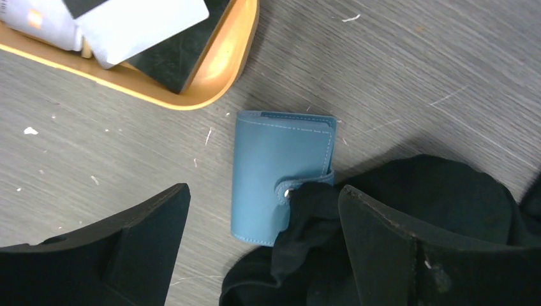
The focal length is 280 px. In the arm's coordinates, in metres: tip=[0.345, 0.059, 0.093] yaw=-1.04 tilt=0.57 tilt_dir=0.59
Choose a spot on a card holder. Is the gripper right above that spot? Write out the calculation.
Card holder: at (284, 140)
Spot straight below the gripper: (265, 158)
Error right in the image ≈ 0.013 m
Error up in the image ≈ 0.014 m
Image right, in the arm's axes = (cos(yaw), sin(yaw)) = (cos(-1.04), sin(-1.04)) = (0.506, -0.862)
Image up, in the arm's axes = (-sin(yaw), cos(yaw)) = (0.862, 0.506)
Move = error right × image right + error up × image up = 0.013 × (0.506, -0.862) + 0.014 × (0.862, 0.506) = (0.019, -0.004) m
Target = tip + move = (0.345, 0.059) + (0.019, -0.004) = (0.364, 0.055) m
Length of the move = √(0.019² + (-0.004)²) = 0.019 m
Lined up (within 0.02 m)? 0.019 < 0.02, so yes
